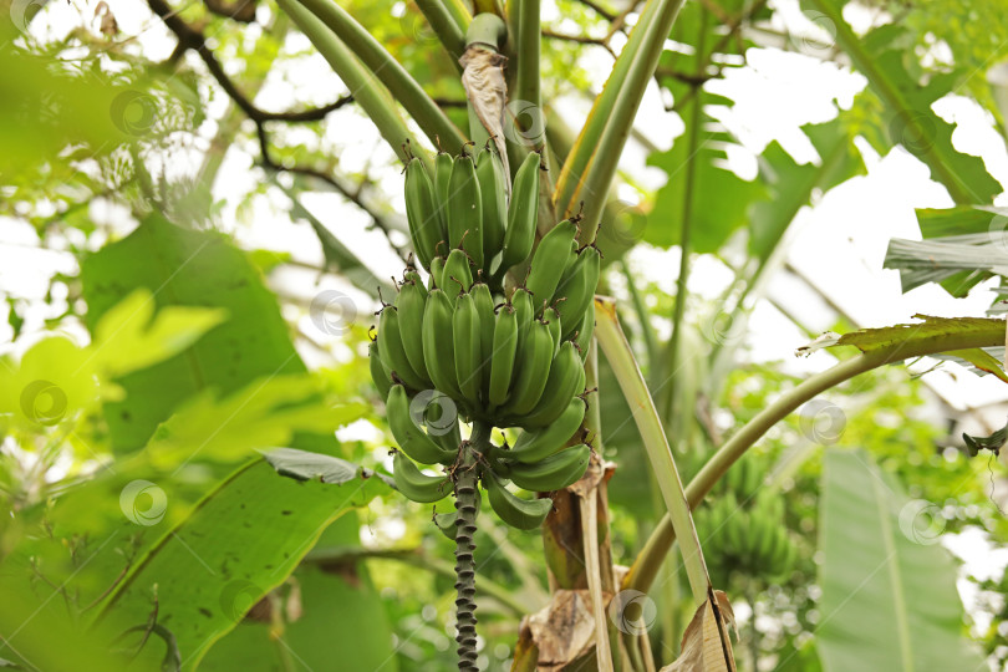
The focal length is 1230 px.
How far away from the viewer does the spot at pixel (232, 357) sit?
Approx. 2.03 m.
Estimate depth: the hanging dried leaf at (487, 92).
Approx. 1.49 m.
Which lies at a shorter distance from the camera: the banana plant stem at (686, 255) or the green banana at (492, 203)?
The green banana.
